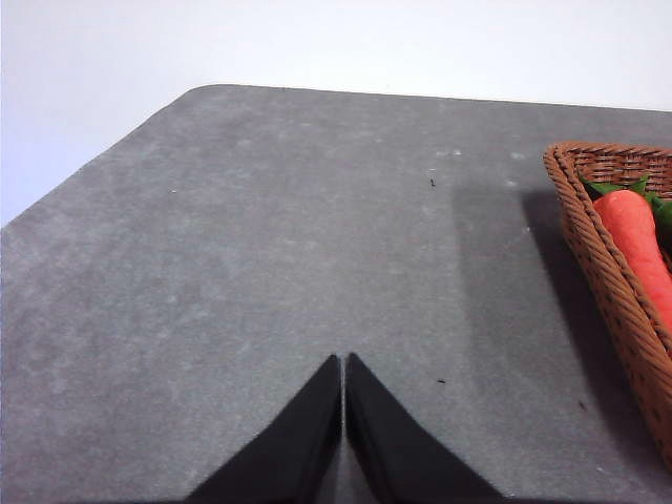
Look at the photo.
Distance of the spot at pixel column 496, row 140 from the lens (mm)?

about 578 millimeters

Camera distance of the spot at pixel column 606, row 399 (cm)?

about 26.3 centimeters

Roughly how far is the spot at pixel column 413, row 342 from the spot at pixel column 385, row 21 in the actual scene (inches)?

about 20.9 inches

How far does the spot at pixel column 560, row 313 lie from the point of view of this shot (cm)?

about 32.1 centimeters

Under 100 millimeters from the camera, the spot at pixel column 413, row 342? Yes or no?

no

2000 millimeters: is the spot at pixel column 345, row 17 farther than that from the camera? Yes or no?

no

